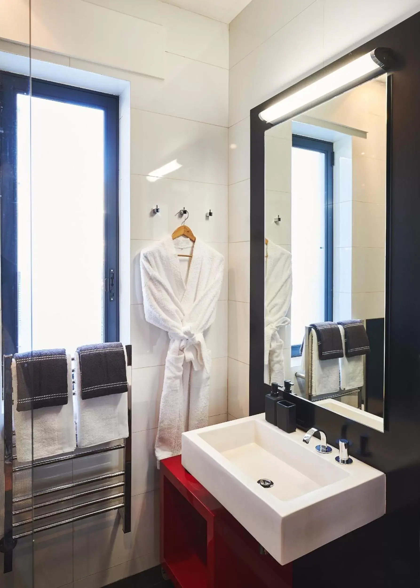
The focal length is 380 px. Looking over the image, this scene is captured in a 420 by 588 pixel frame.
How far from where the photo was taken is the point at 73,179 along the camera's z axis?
5.87 ft

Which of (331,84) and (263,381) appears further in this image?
(263,381)

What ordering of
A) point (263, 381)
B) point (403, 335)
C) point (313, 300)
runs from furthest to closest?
point (263, 381) → point (313, 300) → point (403, 335)

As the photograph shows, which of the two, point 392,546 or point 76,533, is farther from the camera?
point 76,533

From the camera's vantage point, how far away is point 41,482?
5.29ft

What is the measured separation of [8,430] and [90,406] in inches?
15.1

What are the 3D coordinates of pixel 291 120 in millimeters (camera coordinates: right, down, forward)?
(323, -692, 1513)

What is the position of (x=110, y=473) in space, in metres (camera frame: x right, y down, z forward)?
(-0.45, 0.82, 1.73)

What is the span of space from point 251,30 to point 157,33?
1.41 ft

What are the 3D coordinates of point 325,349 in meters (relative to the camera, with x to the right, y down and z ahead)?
(0.42, 0.20, 1.39)

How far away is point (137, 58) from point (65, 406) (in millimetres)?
1510

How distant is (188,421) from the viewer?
71.1 inches

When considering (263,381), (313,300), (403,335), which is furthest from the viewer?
(263,381)

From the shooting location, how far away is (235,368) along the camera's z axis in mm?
1933

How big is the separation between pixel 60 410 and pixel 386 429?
116 centimetres

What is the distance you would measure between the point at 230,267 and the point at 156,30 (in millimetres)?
1129

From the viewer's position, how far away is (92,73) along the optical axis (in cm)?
162

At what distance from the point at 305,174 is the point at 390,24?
502mm

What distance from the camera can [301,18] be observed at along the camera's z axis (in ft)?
4.78

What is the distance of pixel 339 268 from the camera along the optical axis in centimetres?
132

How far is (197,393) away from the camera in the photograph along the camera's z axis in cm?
180

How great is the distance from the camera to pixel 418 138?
1.06 metres

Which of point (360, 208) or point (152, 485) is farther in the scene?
point (152, 485)
